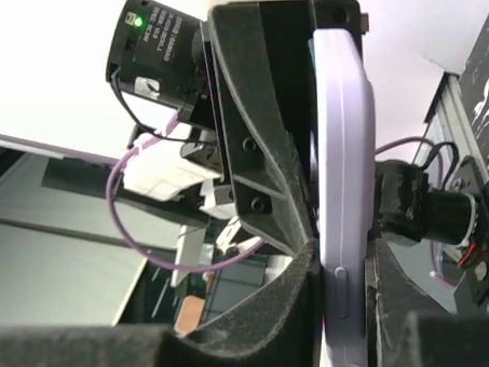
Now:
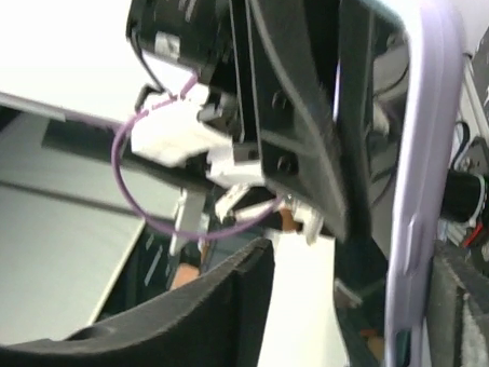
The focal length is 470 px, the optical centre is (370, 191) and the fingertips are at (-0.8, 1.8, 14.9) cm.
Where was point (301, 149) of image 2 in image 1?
[273, 191]
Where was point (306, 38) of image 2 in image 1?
[270, 86]
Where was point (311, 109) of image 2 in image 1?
[277, 156]
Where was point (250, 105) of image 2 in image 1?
[223, 149]
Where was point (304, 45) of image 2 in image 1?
[270, 93]
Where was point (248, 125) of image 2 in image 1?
[224, 167]
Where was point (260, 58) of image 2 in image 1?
[228, 106]
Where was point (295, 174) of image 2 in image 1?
[268, 213]
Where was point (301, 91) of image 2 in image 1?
[267, 139]
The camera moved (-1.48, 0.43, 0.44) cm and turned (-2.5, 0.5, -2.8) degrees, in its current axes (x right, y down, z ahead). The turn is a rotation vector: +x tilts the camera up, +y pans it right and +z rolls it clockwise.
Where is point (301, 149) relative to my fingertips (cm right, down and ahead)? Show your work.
Match in image 1: (273, 191)
Lens distortion: small
With the camera's turn undone = (273, 191) rotated by (2.5, -0.5, 2.8) degrees = (269, 166)
Shift in x = 269 − 301 = -32 px
Pixels from centre = 269 − 370 = -101 px
Depth = (focal length × move right − pixels from centre × move ahead) / shift = (470 × (-1.48) − (-101) × 0.44) / (-32) = (-695.6 − (-44.44)) / (-32) = -651.16 / (-32) = 20.3 cm
Right of the camera = (x − centre x) × depth / focal length = (301 − 370) × 20.3 / 470 = -3.0 cm
Down from the camera = (y − centre y) × depth / focal length = (149 − 191) × 20.3 / 470 = -1.8 cm
Offset = (right, down, depth) − fingertips = (-3.0, -1.8, 20.3) − (-0.8, 1.8, 14.9) = (-2.2, -3.6, 5.4) cm
Is that point where the fingertips would close? no
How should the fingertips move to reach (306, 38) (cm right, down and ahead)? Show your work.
Match in image 1: (270, 86)
Lens distortion: small
With the camera's turn undone = (270, 86) rotated by (2.5, -0.5, 2.8) degrees = (270, 59)
Shift in x = 270 − 306 = -36 px
Pixels from centre = 270 − 370 = -100 px
Depth = (focal length × move right − pixels from centre × move ahead) / shift = (470 × (-1.48) − (-100) × 0.44) / (-36) = (-695.6 − (-44)) / (-36) = -651.6 / (-36) = 18.1 cm
Right of the camera = (x − centre x) × depth / focal length = (306 − 370) × 18.1 / 470 = -2.5 cm
Down from the camera = (y − centre y) × depth / focal length = (38 − 191) × 18.1 / 470 = -5.9 cm
Offset = (right, down, depth) − fingertips = (-2.5, -5.9, 18.1) − (-0.8, 1.8, 14.9) = (-1.7, -7.7, 3.2) cm
Is that point where the fingertips would close? no
